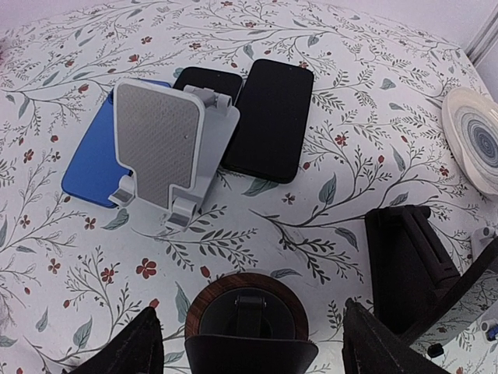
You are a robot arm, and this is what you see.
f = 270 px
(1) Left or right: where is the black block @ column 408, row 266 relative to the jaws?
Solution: right
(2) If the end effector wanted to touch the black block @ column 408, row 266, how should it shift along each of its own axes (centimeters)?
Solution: right: 14.1 cm, down: 6.3 cm and forward: 8.8 cm
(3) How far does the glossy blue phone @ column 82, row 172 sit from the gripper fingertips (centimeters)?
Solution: 21.2 cm
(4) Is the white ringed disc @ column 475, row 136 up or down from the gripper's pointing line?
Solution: up
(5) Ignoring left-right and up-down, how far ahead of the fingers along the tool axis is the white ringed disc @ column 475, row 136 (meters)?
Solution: 0.210 m
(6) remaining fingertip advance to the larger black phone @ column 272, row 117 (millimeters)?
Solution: 192 mm
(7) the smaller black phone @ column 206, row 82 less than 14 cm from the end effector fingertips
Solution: nope
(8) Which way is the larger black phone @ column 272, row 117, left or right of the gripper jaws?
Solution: right
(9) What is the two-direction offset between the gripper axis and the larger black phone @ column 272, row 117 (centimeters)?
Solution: right: 2.2 cm and up: 4.0 cm
